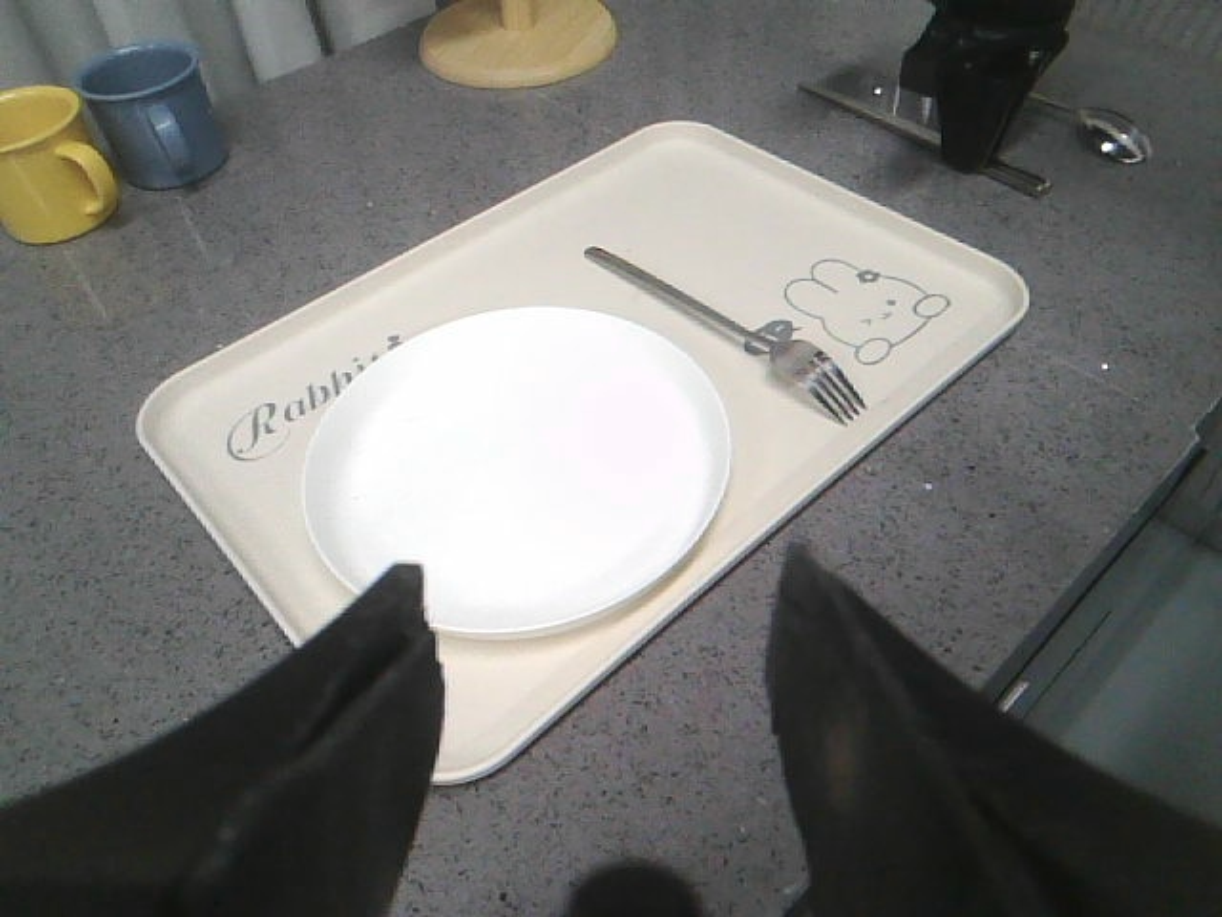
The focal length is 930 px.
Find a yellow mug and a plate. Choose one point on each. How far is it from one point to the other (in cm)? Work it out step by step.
Yellow mug: at (58, 182), depth ~ 54.9 cm
Plate: at (531, 453), depth ~ 41.9 cm
Gap in the image plane ~ 32.5 cm
Depth gap = 54.9 - 41.9 = 13.0 cm
Distance = sqrt(gap in the image plane**2 + depth gap**2) = sqrt(32.5**2 + 13.0**2) = 35.0 cm
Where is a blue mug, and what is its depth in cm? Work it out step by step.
Position in the image: (146, 94)
Edges: (129, 46), (172, 187)
Span in the image = sqrt((172 - 129)**2 + (187 - 46)**2) = 147 px
Actual span ~ 9.3 cm
Distance from the camera = focal length * actual span / span in the image = 930 * 9.3 / 147 = 58.8 cm
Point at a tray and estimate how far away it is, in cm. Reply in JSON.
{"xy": [791, 253], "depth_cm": 51.3}
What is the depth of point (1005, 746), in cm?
7.7
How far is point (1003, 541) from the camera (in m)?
0.377
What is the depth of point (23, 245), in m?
0.576
